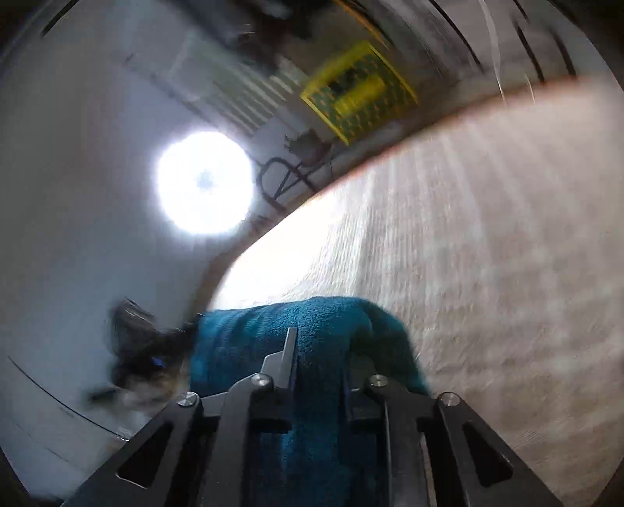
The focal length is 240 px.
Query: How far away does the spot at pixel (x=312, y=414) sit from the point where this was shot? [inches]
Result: 3.6 in
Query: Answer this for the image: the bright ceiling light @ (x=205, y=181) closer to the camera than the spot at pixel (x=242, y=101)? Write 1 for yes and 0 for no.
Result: 1
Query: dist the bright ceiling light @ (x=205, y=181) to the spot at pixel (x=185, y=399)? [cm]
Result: 75.7 cm
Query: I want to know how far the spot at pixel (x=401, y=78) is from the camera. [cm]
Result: 55.4 cm
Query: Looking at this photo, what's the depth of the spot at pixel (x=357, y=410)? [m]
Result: 0.068 m
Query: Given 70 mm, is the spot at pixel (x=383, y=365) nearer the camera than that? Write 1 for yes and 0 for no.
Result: 0
